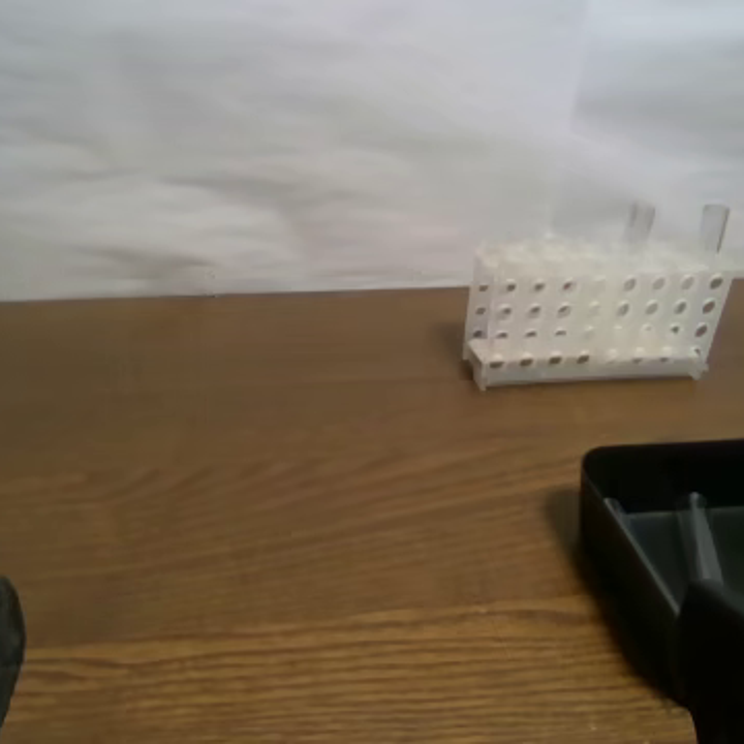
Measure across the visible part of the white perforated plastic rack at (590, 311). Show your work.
True span ≈ 18.6 cm
Opposite edges: (469, 301), (727, 288)
Span in pixels = √((727 − 469)² + (301 − 288)²) = 258 px
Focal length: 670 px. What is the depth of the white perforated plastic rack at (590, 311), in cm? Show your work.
Distance = focal length × true span ÷ span in pixels = 670 × 18.6 ÷ 258 = 48.3 cm
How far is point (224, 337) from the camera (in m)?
0.55
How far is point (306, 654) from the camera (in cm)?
29.2
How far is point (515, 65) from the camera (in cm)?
56.0
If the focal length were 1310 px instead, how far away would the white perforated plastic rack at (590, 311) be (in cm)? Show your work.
Distance = focal length × true span ÷ span in pixels = 1310 × 18.6 ÷ 258 = 94.4 cm
